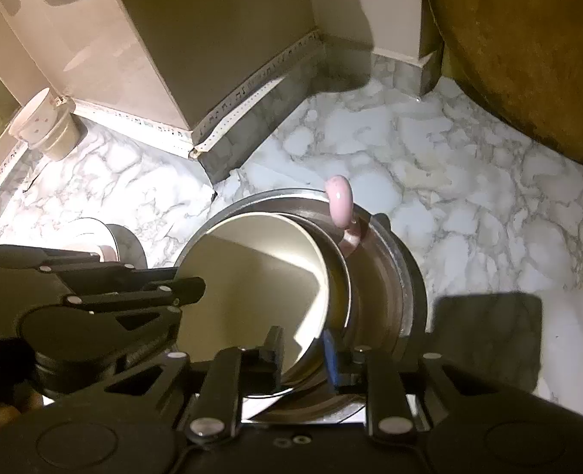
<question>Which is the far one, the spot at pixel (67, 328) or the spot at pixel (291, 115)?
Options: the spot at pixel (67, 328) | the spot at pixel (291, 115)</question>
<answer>the spot at pixel (291, 115)</answer>
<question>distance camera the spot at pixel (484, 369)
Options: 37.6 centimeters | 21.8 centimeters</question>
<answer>21.8 centimeters</answer>
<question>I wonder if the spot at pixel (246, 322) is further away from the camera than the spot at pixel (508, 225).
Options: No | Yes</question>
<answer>No</answer>
